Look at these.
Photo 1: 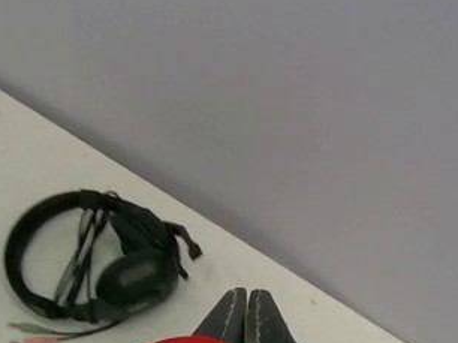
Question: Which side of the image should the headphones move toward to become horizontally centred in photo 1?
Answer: Right

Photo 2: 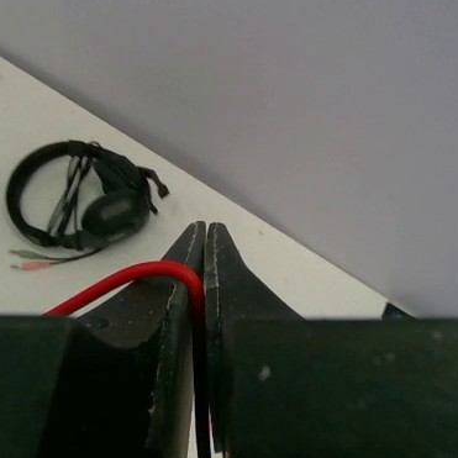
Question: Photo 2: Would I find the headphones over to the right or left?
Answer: Left

